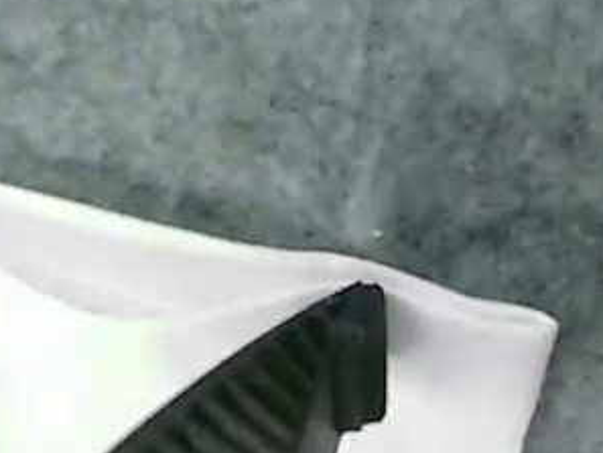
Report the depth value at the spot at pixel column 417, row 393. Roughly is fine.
about 13 centimetres
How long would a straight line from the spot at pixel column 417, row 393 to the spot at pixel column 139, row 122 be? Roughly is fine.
about 5 centimetres
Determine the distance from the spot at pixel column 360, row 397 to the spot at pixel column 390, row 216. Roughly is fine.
about 2 centimetres
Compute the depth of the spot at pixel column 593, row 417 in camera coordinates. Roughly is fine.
about 13 centimetres
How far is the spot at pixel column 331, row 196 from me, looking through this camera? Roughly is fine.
about 12 centimetres
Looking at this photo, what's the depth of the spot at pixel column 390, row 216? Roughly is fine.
about 12 centimetres
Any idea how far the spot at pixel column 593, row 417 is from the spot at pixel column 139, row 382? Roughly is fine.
about 6 centimetres
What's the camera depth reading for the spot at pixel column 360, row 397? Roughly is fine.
about 12 centimetres
